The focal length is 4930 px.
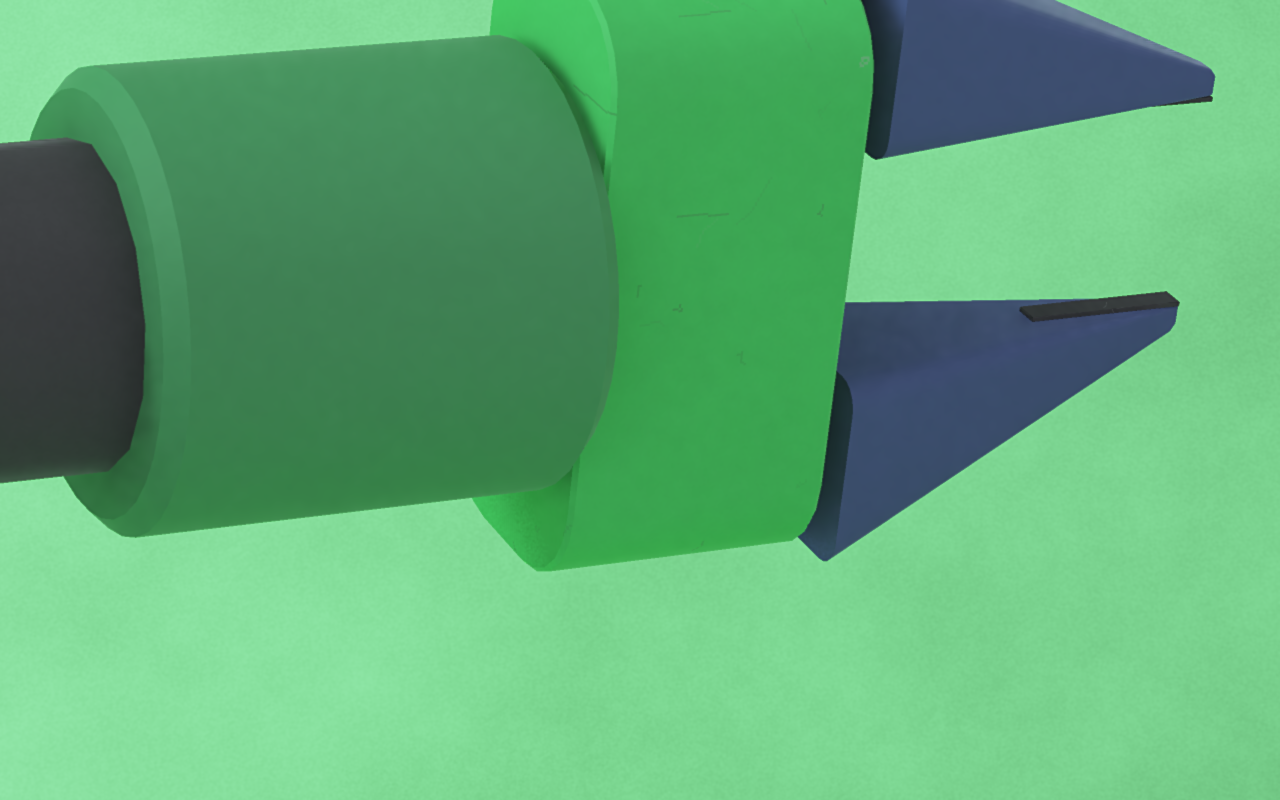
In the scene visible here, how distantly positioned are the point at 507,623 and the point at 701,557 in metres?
0.036

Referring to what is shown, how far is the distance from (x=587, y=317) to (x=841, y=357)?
69mm

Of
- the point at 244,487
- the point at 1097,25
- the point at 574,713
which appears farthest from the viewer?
the point at 574,713

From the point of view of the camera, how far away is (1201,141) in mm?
905

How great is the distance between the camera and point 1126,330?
0.795 meters

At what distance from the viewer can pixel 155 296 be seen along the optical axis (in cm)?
68.8

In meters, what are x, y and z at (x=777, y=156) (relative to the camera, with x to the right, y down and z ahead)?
(0.020, -0.036, 0.729)

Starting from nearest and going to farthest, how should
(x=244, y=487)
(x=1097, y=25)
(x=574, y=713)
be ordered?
(x=244, y=487) → (x=1097, y=25) → (x=574, y=713)

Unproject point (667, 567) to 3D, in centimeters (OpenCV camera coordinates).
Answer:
(0.5, 3.0, 87.1)

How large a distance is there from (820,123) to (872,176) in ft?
0.571

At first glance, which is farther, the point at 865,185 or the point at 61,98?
the point at 865,185

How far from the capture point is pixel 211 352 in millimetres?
688

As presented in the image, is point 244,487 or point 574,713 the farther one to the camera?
point 574,713

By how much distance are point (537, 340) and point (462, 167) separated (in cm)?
2.7

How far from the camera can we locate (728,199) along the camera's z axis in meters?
0.728

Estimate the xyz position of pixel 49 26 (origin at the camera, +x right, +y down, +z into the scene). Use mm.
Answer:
(-110, -70, 919)

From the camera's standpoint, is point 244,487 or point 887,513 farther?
point 887,513

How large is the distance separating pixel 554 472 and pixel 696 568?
143mm

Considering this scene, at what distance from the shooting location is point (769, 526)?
760 millimetres

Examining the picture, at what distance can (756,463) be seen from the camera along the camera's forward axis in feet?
2.466

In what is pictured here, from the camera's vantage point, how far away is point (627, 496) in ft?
2.441

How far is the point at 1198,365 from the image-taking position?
34.86 inches

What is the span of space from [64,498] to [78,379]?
7.45 inches
